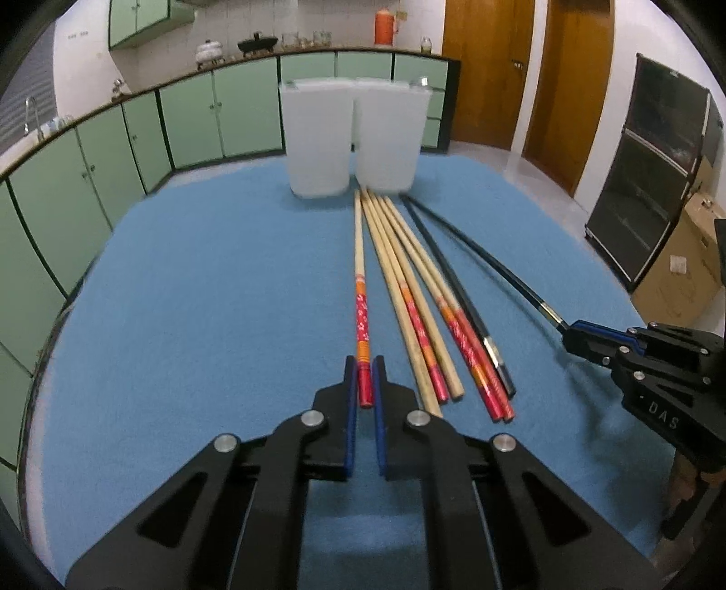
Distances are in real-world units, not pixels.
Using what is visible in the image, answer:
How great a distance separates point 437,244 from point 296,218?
135 mm

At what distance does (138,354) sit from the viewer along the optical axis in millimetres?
146

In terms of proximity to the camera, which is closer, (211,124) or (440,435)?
(440,435)

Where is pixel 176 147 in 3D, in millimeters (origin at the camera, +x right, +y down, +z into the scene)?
(-1441, -1153, 1538)

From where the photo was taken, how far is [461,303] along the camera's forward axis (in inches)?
7.34

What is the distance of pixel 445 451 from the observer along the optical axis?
0.061 m

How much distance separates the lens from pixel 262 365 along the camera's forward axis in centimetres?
15.2

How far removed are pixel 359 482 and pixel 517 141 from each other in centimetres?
313.9

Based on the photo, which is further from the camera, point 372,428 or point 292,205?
point 292,205

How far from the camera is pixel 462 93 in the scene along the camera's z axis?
1913mm

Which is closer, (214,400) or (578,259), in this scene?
(214,400)

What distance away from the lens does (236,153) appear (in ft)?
5.586

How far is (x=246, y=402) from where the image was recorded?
0.443 feet

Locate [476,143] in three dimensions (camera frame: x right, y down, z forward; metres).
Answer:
(1.118, -1.547, 2.317)

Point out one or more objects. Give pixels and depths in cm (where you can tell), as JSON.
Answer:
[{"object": "dark cabinet", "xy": [658, 173]}, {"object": "wooden chopstick", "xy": [360, 282], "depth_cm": 19.1}, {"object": "blue cloth", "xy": [204, 295], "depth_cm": 18.6}, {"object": "cardboard box", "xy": [681, 272]}]

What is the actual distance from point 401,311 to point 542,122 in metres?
3.004

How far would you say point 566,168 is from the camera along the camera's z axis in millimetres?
1803

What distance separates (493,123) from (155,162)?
295.5cm
